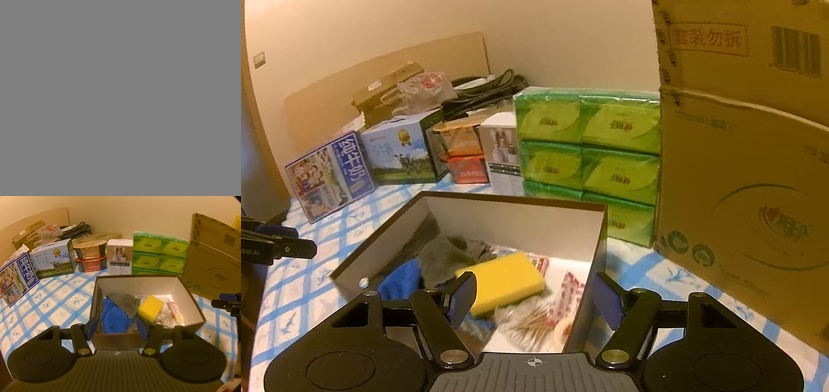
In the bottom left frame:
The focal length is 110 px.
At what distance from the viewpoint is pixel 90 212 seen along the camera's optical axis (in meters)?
1.10

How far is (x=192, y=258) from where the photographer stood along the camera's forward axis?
16.25 inches

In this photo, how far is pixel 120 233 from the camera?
1111mm

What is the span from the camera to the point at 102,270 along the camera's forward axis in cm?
68.6

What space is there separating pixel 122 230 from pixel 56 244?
2.503ft

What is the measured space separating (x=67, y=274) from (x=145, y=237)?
1.685ft

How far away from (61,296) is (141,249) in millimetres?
450

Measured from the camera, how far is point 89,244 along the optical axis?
1.930ft

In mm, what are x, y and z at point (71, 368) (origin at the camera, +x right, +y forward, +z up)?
(-24, 45, -39)

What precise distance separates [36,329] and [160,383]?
50.2 cm

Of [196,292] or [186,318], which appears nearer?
[186,318]

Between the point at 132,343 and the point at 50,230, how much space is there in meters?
1.17

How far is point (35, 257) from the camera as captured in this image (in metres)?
0.54

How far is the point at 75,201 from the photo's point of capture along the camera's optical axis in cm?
106.9

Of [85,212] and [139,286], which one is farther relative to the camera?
[85,212]

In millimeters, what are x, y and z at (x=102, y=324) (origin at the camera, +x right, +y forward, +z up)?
(-46, 342, -105)

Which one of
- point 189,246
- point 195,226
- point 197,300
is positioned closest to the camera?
point 195,226

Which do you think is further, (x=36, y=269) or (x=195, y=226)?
(x=36, y=269)

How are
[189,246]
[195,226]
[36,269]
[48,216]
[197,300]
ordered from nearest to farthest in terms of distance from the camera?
1. [195,226]
2. [189,246]
3. [197,300]
4. [36,269]
5. [48,216]

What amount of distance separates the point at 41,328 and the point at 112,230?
45.84 inches

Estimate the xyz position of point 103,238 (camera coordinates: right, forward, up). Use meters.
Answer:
(-0.131, 0.982, 0.501)

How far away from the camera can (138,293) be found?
0.48 metres

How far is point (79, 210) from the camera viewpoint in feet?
3.77
